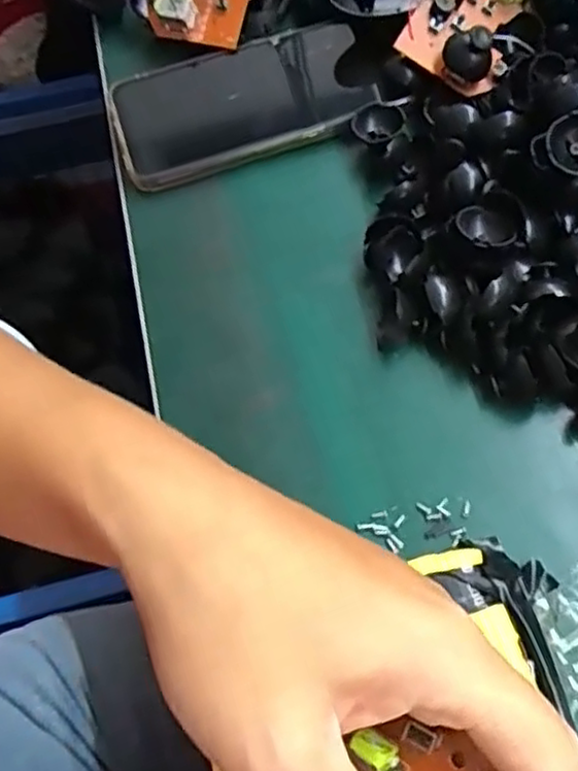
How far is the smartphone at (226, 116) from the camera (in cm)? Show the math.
Opposite edges: (118, 157), (367, 80)
Real span parallel to the image plane ≈ 14.6 cm
Apparent span = √((367 − 118)² + (157 − 80)²) = 261 px
Focal length ≈ 710 px
Depth = focal length × real span / apparent span = 710 × 14.6 / 261 = 39.7 cm
